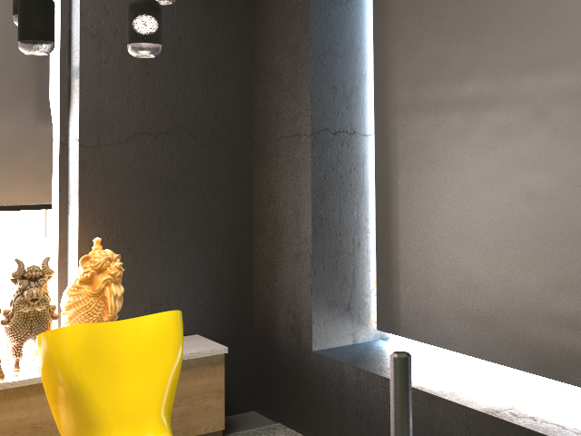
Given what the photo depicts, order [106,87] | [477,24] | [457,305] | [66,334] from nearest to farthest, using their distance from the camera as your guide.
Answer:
1. [66,334]
2. [477,24]
3. [457,305]
4. [106,87]

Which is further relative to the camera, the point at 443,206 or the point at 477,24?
the point at 443,206

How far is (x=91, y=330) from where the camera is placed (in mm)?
3564

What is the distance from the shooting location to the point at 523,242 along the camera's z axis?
12.5ft

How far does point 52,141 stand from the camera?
468 centimetres

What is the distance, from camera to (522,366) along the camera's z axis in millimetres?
3866

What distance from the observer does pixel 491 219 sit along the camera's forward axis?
3.97 metres

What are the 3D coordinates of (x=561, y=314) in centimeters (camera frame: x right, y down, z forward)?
(122, 43, 364)

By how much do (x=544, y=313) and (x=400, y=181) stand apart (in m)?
1.18

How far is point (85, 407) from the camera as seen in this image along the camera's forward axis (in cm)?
350

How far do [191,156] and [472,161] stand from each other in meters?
1.76

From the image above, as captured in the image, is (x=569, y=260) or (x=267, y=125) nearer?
(x=569, y=260)

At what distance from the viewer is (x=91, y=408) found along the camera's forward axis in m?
3.50

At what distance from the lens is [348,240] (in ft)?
15.5

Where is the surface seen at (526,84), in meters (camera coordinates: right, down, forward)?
(1.12, -0.62, 3.71)

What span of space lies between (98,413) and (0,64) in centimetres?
211

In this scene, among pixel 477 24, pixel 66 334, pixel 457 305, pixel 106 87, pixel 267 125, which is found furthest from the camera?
pixel 267 125

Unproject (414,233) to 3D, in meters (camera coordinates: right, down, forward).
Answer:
(0.69, 0.09, 4.48)

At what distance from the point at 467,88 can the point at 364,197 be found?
1.02 meters

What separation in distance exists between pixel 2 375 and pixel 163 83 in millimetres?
1824

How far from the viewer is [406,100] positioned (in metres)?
4.46

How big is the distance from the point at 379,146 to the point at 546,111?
4.16ft

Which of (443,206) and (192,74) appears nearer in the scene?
(443,206)
